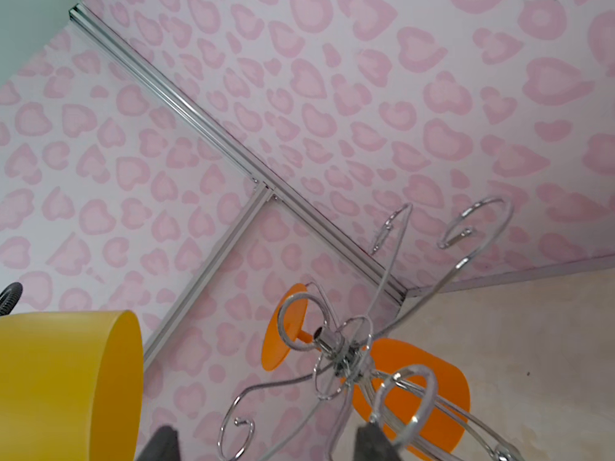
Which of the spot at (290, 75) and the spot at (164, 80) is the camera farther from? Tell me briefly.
The spot at (164, 80) is further away.

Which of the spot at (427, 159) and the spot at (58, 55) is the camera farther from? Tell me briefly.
The spot at (58, 55) is further away.

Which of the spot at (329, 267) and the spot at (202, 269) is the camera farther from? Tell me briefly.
The spot at (329, 267) is further away.

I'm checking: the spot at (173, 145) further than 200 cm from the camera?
No.

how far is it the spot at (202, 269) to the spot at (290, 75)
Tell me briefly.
About 40.1 cm.

